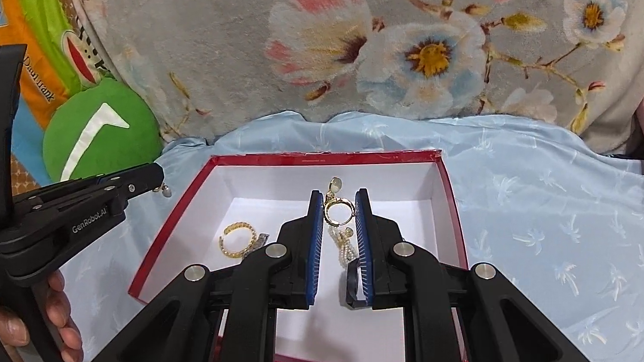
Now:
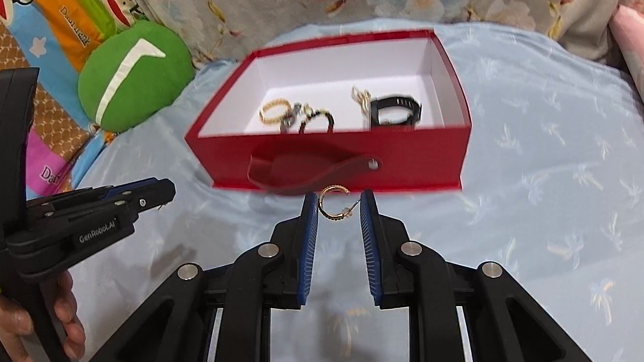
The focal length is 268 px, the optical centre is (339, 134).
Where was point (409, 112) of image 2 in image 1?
hidden
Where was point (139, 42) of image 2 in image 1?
[102, 107]
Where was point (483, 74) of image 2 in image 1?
[495, 198]
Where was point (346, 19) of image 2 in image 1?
[329, 108]
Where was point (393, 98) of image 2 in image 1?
hidden
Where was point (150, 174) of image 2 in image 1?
[110, 281]
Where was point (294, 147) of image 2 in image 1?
hidden
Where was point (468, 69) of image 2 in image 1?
[477, 191]
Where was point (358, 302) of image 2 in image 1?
out of view
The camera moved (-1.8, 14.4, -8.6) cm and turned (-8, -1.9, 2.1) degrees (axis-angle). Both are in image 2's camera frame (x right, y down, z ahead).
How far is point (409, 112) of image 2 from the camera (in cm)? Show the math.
Same point in image 1: hidden, so can't triangulate
Depth: about 38.4 cm
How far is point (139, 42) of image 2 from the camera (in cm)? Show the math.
Same point in image 1: (102, 107)
Lens distortion: too large to triangulate
Depth: about 54.9 cm
